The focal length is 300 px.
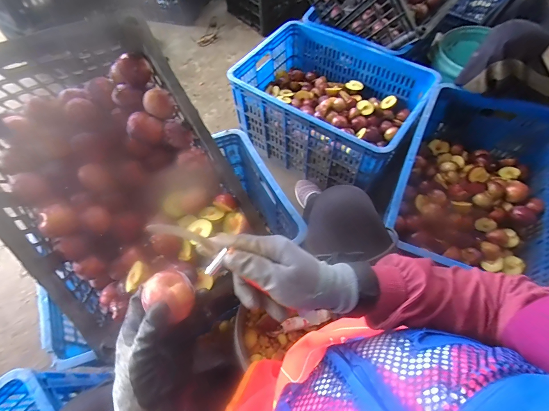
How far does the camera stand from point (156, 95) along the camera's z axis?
542mm

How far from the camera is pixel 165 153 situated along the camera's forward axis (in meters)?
0.57

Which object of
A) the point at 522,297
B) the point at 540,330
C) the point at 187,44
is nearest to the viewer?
the point at 540,330

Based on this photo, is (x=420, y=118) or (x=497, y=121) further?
(x=497, y=121)

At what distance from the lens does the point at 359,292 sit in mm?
300

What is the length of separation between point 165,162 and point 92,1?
115.5 centimetres

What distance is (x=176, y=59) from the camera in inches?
58.17

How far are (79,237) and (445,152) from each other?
979 mm

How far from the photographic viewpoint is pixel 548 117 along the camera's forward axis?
814 mm

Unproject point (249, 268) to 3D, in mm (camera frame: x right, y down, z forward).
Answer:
(-24, 61, 286)

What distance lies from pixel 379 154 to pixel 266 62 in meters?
0.55

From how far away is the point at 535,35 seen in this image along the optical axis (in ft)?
2.21

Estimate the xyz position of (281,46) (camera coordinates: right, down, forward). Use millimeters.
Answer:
(26, -564, 1054)

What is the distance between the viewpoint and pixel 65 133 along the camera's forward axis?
554 mm

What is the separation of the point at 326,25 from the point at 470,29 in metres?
0.51

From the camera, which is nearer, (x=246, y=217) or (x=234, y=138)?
(x=246, y=217)

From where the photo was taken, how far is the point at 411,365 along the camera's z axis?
26.0 centimetres

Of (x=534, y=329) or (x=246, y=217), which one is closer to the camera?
(x=534, y=329)

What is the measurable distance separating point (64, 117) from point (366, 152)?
2.177 ft

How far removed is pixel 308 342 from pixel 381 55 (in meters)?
0.87

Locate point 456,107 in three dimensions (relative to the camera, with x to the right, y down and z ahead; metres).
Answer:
(0.540, -0.293, 0.885)

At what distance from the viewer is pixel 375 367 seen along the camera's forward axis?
0.874ft

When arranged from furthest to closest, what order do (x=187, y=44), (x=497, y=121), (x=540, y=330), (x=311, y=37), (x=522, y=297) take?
(x=187, y=44) > (x=311, y=37) > (x=497, y=121) > (x=522, y=297) > (x=540, y=330)
